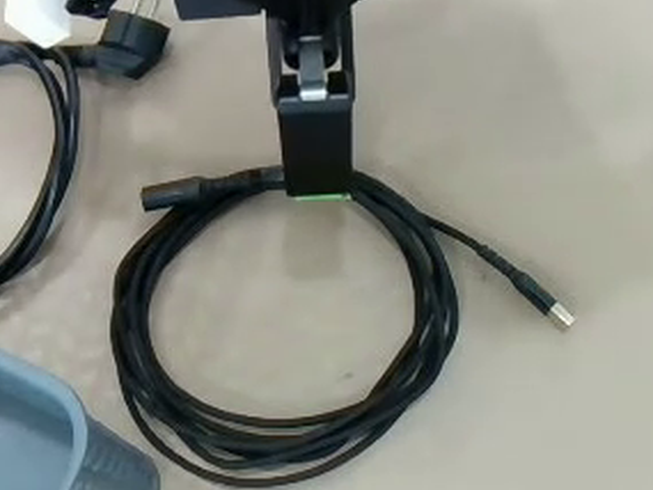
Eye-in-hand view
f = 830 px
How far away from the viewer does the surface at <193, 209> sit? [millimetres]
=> 420 mm
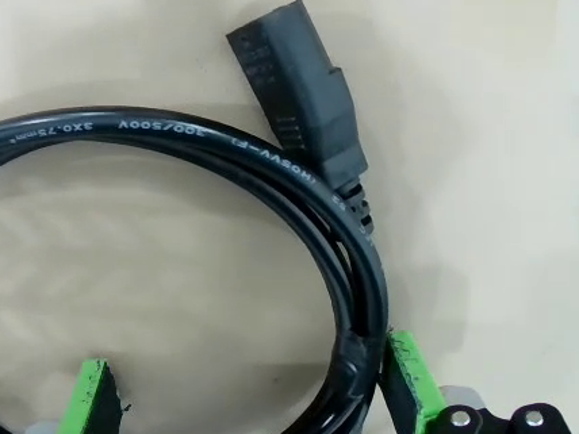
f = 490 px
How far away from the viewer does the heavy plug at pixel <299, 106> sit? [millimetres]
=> 108 mm
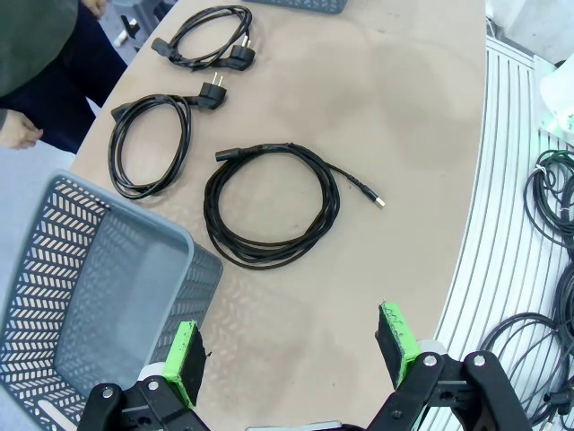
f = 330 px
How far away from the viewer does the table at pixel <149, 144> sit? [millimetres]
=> 449 mm
